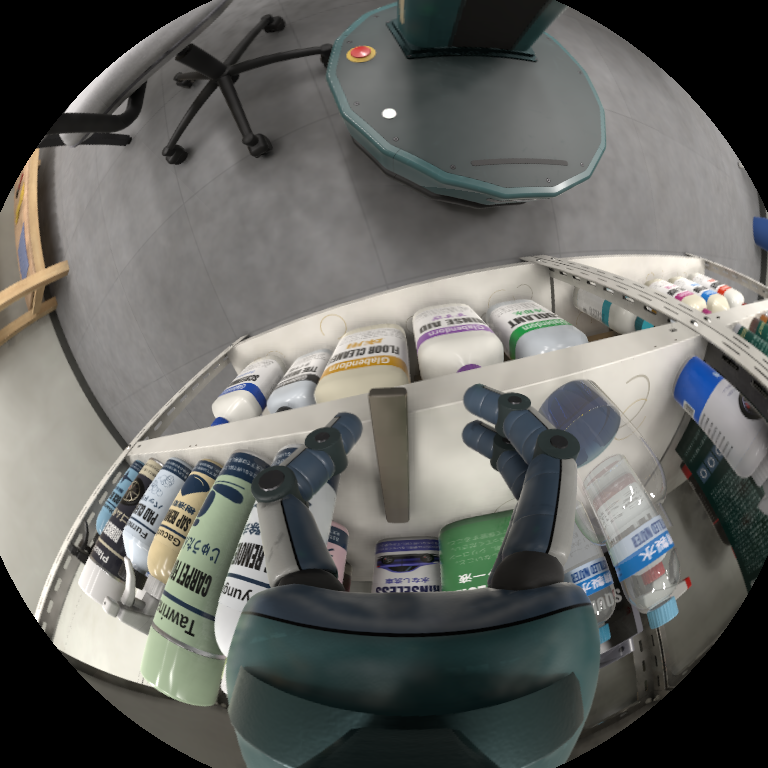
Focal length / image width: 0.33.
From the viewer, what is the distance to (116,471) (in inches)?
9.80

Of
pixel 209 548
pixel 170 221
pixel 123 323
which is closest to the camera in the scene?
pixel 209 548

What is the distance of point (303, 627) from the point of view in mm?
25

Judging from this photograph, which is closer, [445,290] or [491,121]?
[491,121]

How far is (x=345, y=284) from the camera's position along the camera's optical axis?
2.024 feet

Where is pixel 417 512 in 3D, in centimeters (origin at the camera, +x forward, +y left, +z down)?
(24.1, -3.5, 13.5)

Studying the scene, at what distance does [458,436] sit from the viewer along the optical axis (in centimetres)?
17.9

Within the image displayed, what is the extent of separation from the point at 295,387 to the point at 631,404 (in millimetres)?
503

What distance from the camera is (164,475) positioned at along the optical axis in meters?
0.201

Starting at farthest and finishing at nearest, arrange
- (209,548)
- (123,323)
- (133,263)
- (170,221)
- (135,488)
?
1. (123,323)
2. (133,263)
3. (170,221)
4. (135,488)
5. (209,548)

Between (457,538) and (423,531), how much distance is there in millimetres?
51

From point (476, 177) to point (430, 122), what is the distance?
0.117 m

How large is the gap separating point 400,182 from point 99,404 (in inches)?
88.68

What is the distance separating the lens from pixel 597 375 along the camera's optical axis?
0.471 ft

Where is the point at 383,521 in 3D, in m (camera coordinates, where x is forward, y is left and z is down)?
(0.255, 0.001, 0.154)

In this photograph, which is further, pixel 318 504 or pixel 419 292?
pixel 419 292

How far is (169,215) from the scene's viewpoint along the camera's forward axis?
47.3 cm

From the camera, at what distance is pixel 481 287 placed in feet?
1.662

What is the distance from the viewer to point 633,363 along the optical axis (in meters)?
0.135

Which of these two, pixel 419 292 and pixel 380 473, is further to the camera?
pixel 419 292

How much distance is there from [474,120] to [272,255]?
0.567 m

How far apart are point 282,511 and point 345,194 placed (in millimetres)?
656

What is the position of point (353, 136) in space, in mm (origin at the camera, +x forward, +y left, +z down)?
(303, 56, -452)
